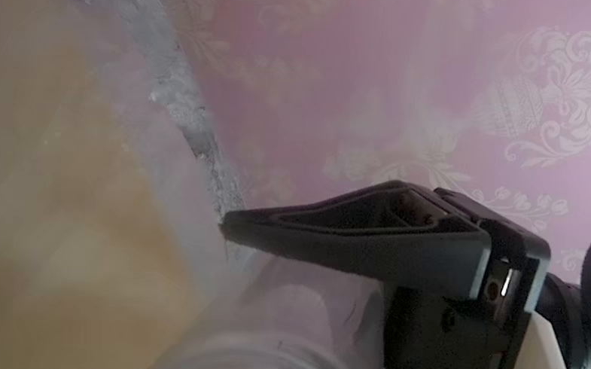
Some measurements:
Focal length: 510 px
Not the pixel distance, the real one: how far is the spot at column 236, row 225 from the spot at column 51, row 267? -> ~11.1 centimeters.
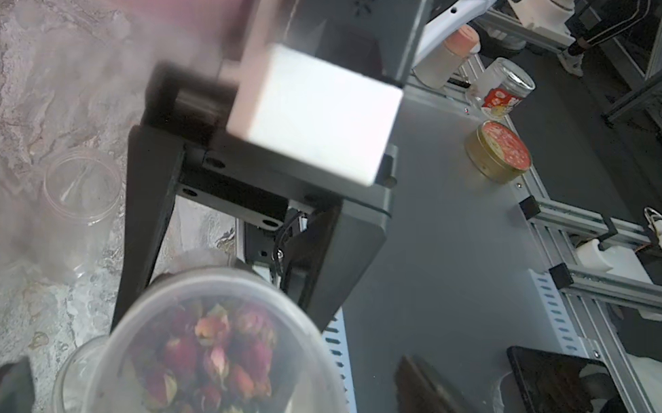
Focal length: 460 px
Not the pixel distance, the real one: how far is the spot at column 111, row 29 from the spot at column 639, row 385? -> ~86.0 centimeters.
